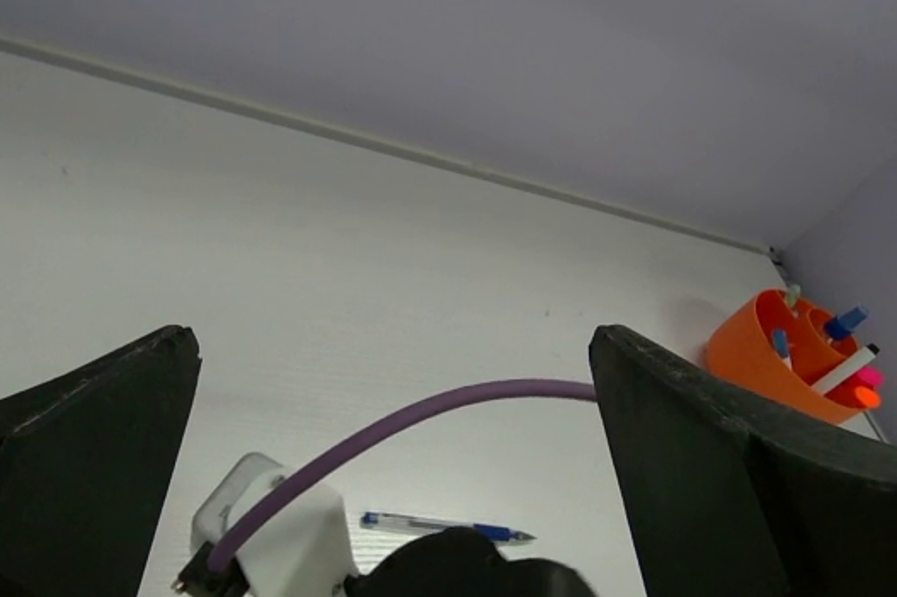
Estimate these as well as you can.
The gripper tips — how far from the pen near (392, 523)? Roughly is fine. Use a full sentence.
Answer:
The Euclidean distance from the gripper fingertips to the pen near (392, 523) is 35 cm.
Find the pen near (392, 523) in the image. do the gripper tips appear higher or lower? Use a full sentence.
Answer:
The gripper tips are higher in the image.
